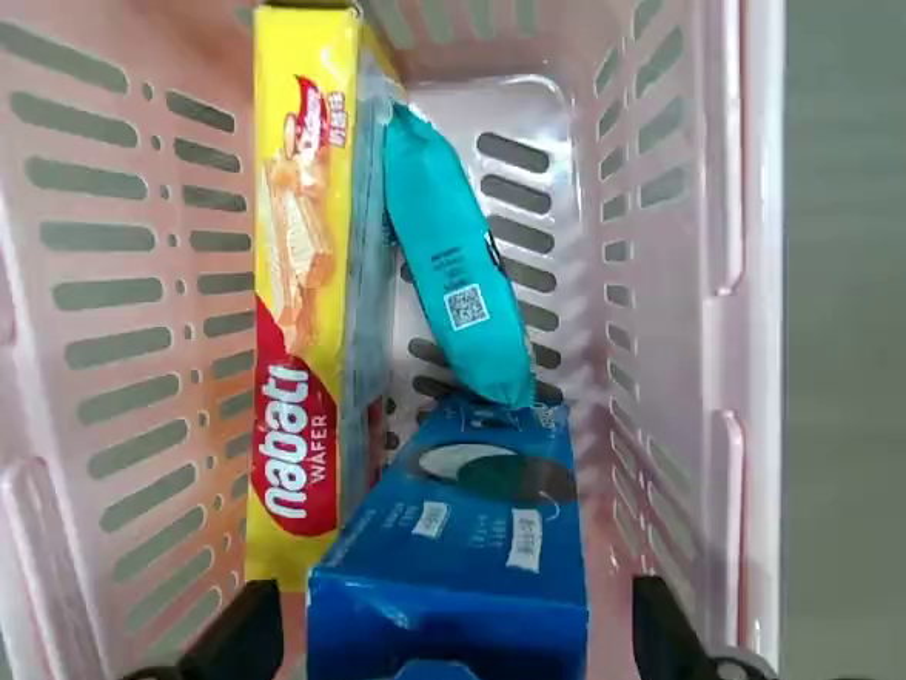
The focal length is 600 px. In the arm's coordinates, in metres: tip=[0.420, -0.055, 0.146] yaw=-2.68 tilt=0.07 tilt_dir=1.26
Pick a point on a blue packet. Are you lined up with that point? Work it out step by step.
Blue packet: pixel (453, 569)
Going straight down, the gripper lands at: (462, 581)
Offset right in the image ≈ 0.001 m
Offset up in the image ≈ 0.017 m
Image right, in the arm's axes = (cos(yaw), sin(yaw)) = (cos(-2.68), sin(-2.68)) = (-0.895, -0.445)
Image up, in the arm's axes = (-sin(yaw), cos(yaw)) = (0.445, -0.895)
Move = offset right · image right + offset up · image up = 0.001 · (-0.895, -0.445) + 0.017 · (0.445, -0.895) = (0.007, -0.016) m
Goal = tip + move = (0.420, -0.055) + (0.007, -0.016) = (0.427, -0.071) m
Distance to move = √(0.007² + (-0.016)²) = 0.017 m
Lined up (within 0.02 m)? 0.017 < 0.02, so yes
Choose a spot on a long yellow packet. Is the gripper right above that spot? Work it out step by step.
Long yellow packet: pixel (302, 279)
Going straight down, the gripper lands at: (462, 581)
Offset right in the image ≈ -0.055 m
Offset up in the image ≈ 0.078 m
Image right, in the arm's axes = (cos(yaw), sin(yaw)) = (cos(-2.68), sin(-2.68)) = (-0.895, -0.445)
Image up, in the arm's axes = (-sin(yaw), cos(yaw)) = (0.445, -0.895)
Move = offset right · image right + offset up · image up = -0.055 · (-0.895, -0.445) + 0.078 · (0.445, -0.895) = (0.084, -0.045) m
Goal = tip + move = (0.420, -0.055) + (0.084, -0.045) = (0.504, -0.100) m
Distance to move = √(0.084² + (-0.045)²) = 0.095 m
Lined up (within 0.02 m)? 0.095 ≥ 0.02, so no
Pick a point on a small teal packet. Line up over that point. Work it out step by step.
Small teal packet: pixel (453, 292)
Going straight down, the gripper lands at: (462, 581)
Offset right in the image ≈ -0.013 m
Offset up in the image ≈ 0.072 m
Image right, in the arm's axes = (cos(yaw), sin(yaw)) = (cos(-2.68), sin(-2.68)) = (-0.895, -0.445)
Image up, in the arm's axes = (-sin(yaw), cos(yaw)) = (0.445, -0.895)
Move = offset right · image right + offset up · image up = -0.013 · (-0.895, -0.445) + 0.072 · (0.445, -0.895) = (0.044, -0.059) m
Goal = tip + move = (0.420, -0.055) + (0.044, -0.059) = (0.464, -0.114) m
Distance to move = √(0.044² + (-0.059)²) = 0.074 m
Already lined up (within 0.02 m)? 0.074 ≥ 0.02, so no
